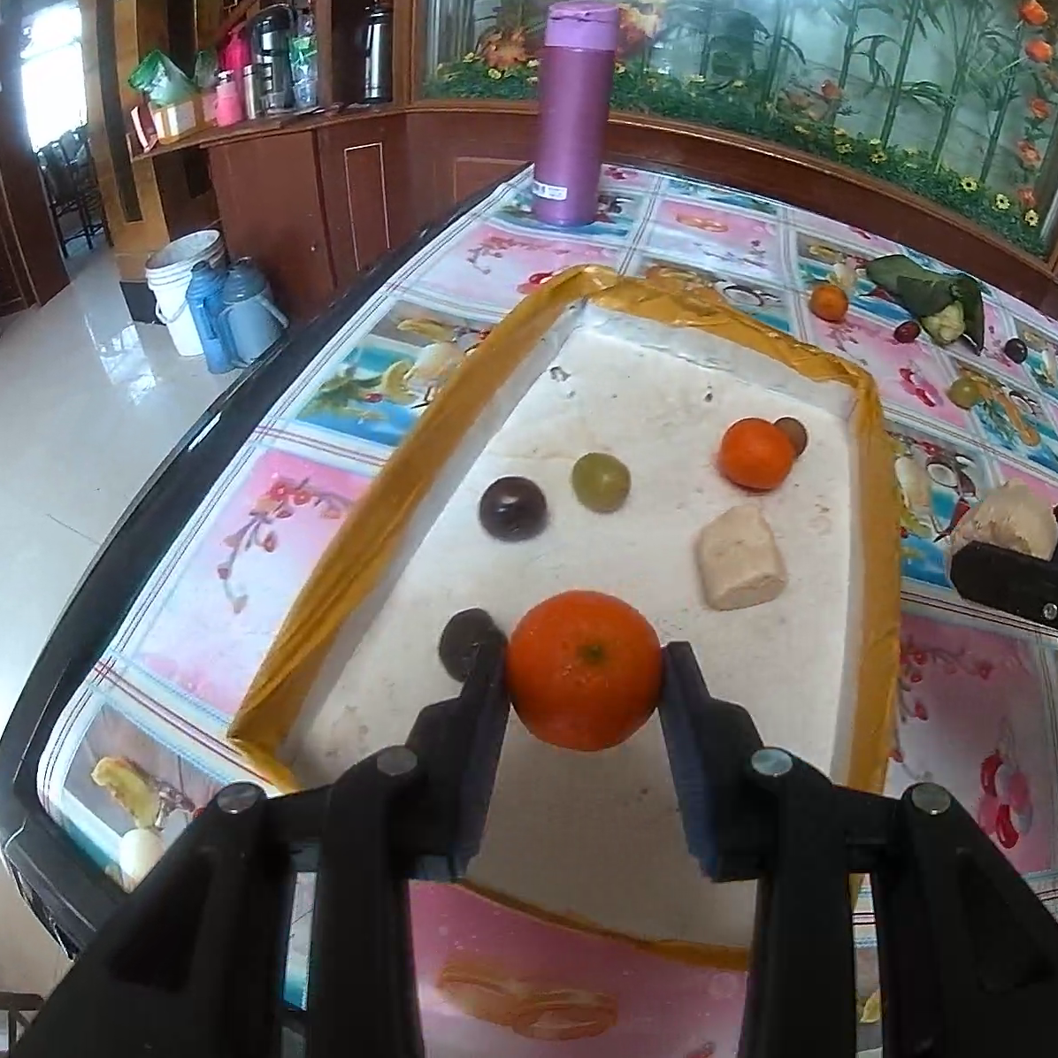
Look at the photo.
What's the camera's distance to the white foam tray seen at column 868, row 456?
24.8 centimeters

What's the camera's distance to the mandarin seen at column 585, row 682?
10.5 centimeters

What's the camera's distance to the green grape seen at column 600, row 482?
22.5 centimeters

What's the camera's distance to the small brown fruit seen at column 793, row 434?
25.5 centimeters

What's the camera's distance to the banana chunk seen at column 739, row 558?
19.6 centimeters

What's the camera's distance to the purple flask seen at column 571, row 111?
36.7 centimeters

